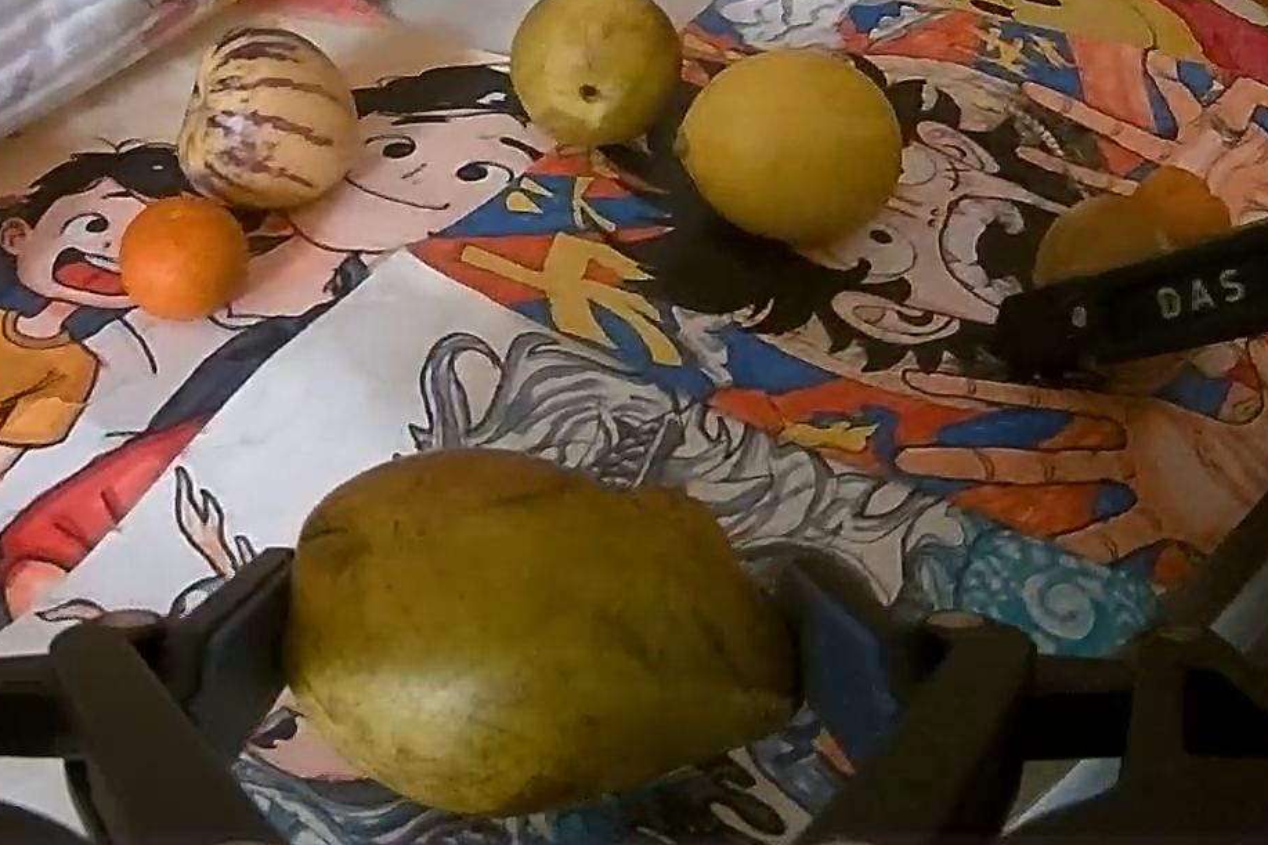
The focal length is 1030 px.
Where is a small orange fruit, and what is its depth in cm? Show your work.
Position in the image: (184, 252)
Edge pixels: (183, 195), (183, 320)
Size in the image = 320 - 195 = 125 px
True size ≈ 3.2 cm
Depth = focal length · true size / size in the image = 1030 · 3.2 / 125 = 26.4 cm
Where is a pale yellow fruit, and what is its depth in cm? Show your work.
Position in the image: (791, 145)
Edge pixels: (712, 81), (876, 212)
Size in the image = √((876 - 712)² + (212 - 81)²) = 210 px
True size ≈ 5.9 cm
Depth = focal length · true size / size in the image = 1030 · 5.9 / 210 = 28.9 cm
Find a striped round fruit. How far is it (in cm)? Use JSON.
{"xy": [268, 133], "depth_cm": 26.8}
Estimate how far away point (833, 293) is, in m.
0.278
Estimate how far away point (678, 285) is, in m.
0.276
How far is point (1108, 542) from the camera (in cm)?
21.0
